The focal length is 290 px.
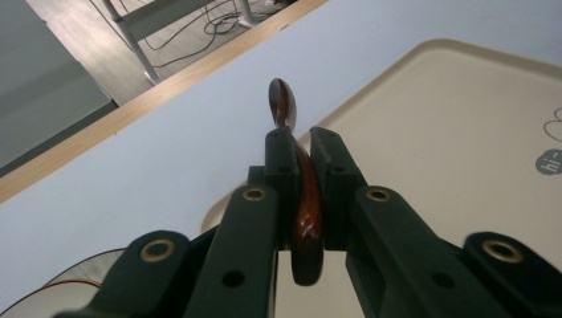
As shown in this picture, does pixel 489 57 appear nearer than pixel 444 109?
No

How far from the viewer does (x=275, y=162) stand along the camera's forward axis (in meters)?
0.091

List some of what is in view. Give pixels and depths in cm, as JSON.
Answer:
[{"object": "dark brown wooden spoon", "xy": [285, 109], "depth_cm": 16.3}]

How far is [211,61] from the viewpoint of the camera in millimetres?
515

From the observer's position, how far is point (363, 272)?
7.6cm

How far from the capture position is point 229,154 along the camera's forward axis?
32.9 cm

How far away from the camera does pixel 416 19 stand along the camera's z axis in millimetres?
425

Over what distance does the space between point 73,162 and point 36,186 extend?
0.164ft

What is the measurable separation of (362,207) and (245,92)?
0.351 meters

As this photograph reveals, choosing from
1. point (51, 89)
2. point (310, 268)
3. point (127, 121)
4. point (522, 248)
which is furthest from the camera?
point (51, 89)

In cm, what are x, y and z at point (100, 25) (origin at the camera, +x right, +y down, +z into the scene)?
(-172.6, -127.2, 271.9)

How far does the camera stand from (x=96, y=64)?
2169 millimetres

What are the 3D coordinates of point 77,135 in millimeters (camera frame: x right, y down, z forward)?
(-325, -37, 456)

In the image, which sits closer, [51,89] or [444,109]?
[444,109]

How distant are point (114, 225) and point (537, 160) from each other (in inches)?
15.85

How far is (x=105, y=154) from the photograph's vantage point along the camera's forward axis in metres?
0.378

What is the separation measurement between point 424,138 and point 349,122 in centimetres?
7.8

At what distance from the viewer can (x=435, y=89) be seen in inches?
12.68
